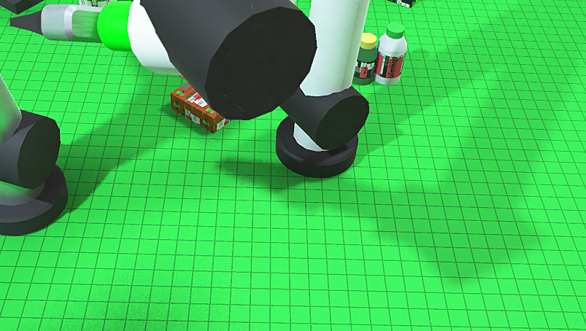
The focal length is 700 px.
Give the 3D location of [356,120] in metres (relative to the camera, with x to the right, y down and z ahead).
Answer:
(0.094, -0.067, 1.045)

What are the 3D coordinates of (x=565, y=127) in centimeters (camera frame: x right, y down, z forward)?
(46.8, -6.4, 121.0)

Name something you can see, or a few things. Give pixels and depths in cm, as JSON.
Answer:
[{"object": "bottle", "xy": [390, 55], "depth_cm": 121.5}]

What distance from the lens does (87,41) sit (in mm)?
604

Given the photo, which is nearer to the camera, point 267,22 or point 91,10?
point 267,22

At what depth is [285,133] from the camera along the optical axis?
1.10 meters

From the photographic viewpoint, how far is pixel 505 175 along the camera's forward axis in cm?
111.9

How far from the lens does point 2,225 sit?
952 millimetres

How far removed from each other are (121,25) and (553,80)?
0.95 metres

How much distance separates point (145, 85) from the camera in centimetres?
121.6

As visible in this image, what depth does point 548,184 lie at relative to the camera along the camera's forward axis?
1.11 m

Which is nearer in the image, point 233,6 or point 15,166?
point 233,6

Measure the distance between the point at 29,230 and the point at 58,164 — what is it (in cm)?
13.8

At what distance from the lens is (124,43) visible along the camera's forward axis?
1.949 feet

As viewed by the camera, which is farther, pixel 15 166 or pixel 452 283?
pixel 452 283

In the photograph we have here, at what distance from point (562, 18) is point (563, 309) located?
28.99 inches

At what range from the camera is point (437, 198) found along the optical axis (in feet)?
3.52

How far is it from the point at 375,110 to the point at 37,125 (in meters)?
0.56
